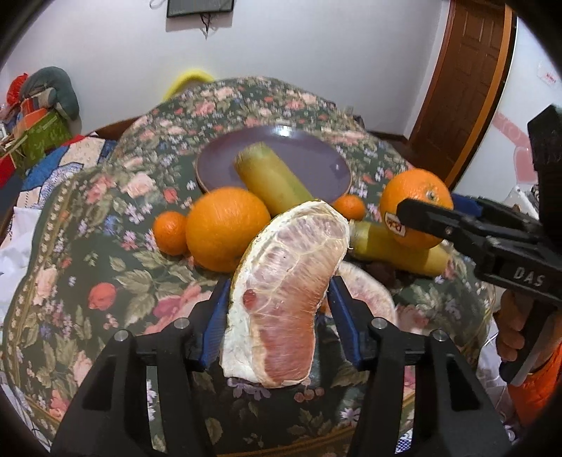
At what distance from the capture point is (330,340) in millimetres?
130

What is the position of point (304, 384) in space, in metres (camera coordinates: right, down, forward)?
(0.014, 0.098, 0.108)

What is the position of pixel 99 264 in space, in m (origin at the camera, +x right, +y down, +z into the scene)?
(-0.158, 0.033, 0.135)

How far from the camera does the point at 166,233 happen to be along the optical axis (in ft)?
0.502

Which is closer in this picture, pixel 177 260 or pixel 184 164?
pixel 177 260

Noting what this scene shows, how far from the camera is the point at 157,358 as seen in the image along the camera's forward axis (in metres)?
0.053

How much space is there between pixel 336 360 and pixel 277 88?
2.284ft

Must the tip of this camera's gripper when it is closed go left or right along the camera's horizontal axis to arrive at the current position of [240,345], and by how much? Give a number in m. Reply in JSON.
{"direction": "left", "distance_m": 0.020}

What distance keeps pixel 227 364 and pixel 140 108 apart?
1597 millimetres

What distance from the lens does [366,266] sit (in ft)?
0.598

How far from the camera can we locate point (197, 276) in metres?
0.159

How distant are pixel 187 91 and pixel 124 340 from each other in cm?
67.5

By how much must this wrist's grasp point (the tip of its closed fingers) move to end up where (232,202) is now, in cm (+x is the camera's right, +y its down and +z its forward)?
(-3.3, -5.1, 1.4)

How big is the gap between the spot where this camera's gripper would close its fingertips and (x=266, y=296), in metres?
0.031

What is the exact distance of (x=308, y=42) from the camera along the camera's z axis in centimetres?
108.1

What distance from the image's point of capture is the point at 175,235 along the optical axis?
0.155 metres

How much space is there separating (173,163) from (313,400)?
29.1 centimetres

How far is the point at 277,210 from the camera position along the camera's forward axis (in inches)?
6.55

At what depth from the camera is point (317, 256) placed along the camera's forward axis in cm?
11.8

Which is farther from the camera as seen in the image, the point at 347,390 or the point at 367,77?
the point at 367,77

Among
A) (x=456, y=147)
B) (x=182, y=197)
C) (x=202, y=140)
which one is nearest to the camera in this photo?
(x=182, y=197)

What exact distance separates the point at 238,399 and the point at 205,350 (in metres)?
0.063

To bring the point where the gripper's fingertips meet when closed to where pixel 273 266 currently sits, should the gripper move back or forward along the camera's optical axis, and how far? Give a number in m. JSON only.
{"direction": "back", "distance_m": 0.022}

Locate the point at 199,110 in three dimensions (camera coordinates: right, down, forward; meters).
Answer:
(-0.217, -0.305, 0.482)

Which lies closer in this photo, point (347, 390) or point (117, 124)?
point (347, 390)

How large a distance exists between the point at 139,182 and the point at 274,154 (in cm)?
17.4

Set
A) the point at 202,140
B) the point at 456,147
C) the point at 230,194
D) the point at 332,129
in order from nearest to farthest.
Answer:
the point at 230,194 < the point at 202,140 < the point at 332,129 < the point at 456,147
